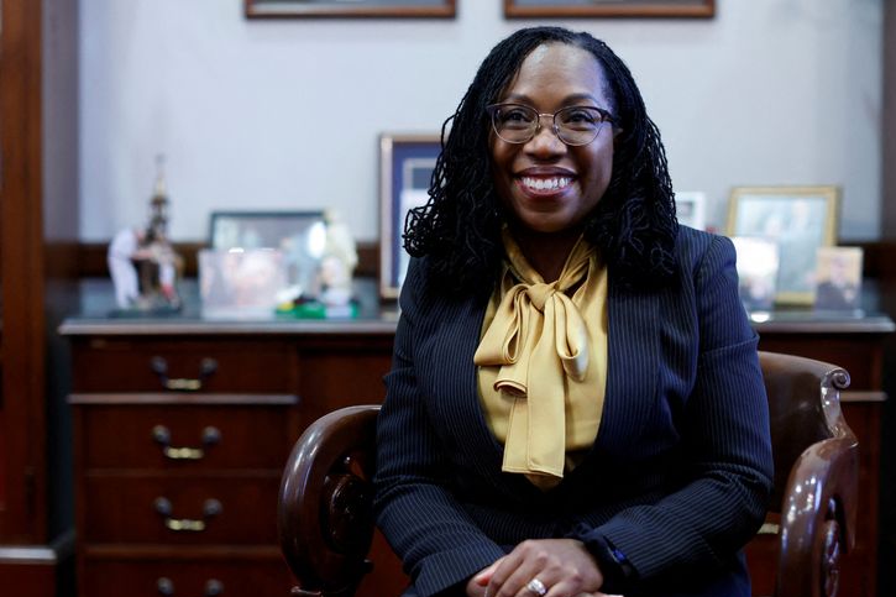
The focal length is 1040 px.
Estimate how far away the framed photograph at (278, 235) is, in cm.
307.8
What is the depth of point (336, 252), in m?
2.895
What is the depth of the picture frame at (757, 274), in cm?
285.0
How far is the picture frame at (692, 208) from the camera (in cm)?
298.4
